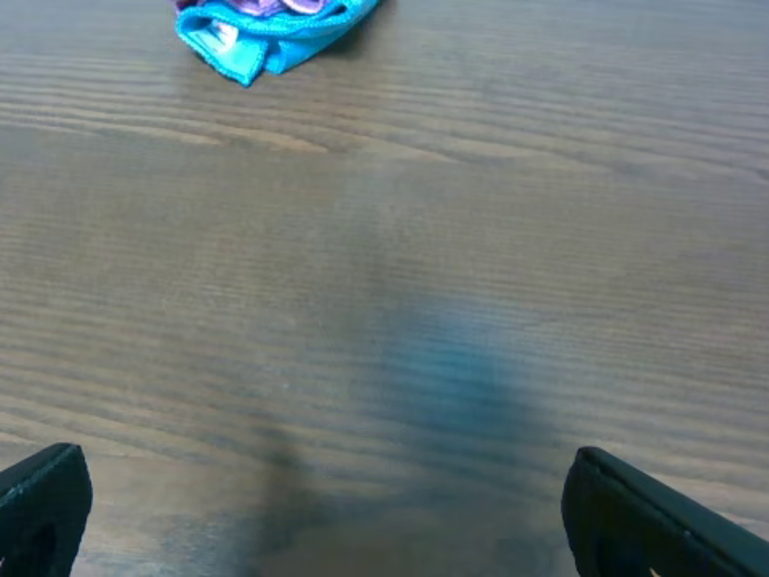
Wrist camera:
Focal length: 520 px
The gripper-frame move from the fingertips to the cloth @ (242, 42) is 5.0 centimeters left, 6.8 centimeters up and 29.1 centimeters forward.
